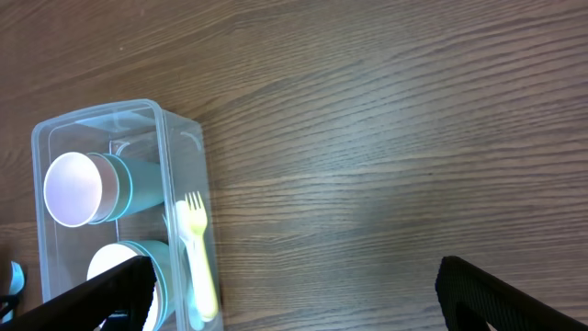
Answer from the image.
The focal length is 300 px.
- Check: pixel (134, 40) nearer than 600 millimetres to camera?
- Yes
- Check: pixel (300, 151) nearer than 600 millimetres to camera?
- Yes
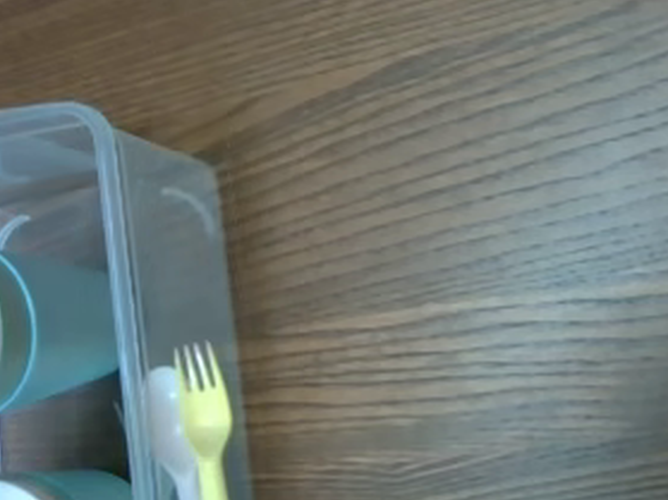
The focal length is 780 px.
- Check: pixel (326, 44) nearer than 300 millimetres to camera?
- No
- Check: pixel (396, 168) nearer than 300 millimetres to camera?
- No
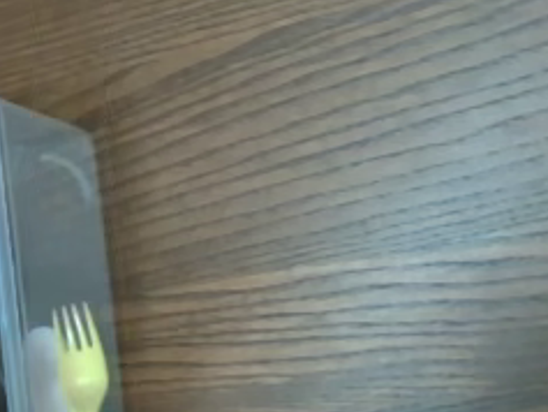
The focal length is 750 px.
- Check: pixel (433, 232) nearer than 700 millimetres to camera?
- Yes
- Check: pixel (477, 45) nearer than 500 millimetres to camera?
- Yes
